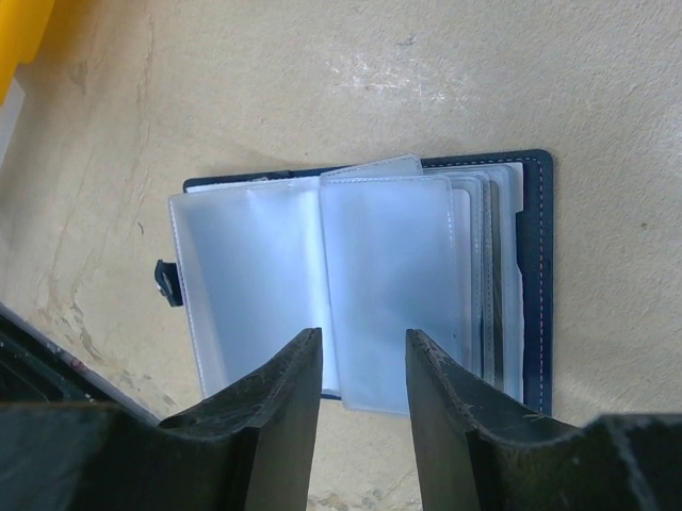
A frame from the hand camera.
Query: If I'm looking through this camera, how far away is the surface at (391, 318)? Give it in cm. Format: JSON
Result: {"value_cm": 17.4}
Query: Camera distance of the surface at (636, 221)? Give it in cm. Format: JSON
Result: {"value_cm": 14.3}
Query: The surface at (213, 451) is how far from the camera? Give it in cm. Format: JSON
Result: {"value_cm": 4.4}
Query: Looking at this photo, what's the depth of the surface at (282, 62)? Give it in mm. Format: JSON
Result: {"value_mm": 194}
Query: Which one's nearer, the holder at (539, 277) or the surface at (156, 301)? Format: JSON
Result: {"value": "holder at (539, 277)"}
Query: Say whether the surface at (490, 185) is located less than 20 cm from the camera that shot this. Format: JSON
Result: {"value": true}
